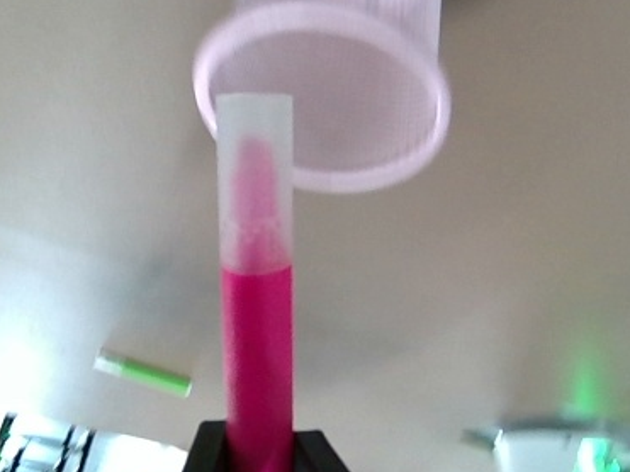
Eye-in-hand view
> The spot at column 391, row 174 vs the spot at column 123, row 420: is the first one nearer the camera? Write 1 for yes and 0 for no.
1
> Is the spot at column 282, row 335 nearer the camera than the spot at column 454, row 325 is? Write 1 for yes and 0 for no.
1
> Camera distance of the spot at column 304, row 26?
7.9 inches
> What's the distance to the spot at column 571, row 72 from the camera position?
12.8 inches
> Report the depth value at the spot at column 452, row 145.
15.2 inches
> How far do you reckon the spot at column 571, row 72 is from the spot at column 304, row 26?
7.1 inches
